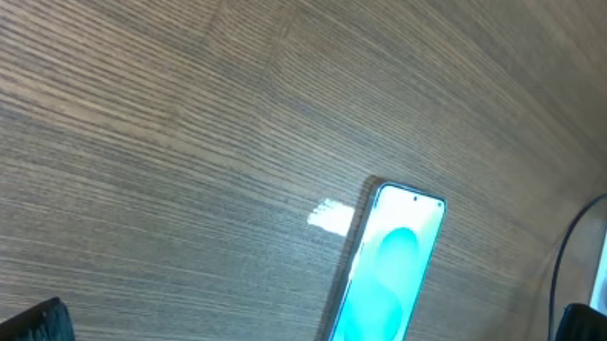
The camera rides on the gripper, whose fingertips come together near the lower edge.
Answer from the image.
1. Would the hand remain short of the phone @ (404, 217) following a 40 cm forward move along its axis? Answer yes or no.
no
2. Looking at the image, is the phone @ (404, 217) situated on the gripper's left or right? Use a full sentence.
To bring the tool in line with the phone @ (404, 217), nudge it right.
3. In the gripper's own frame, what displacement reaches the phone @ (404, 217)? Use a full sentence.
The fingertips will meet the phone @ (404, 217) after a gripper-frame move of 5.5 cm right, 11.3 cm down and 20.8 cm forward.
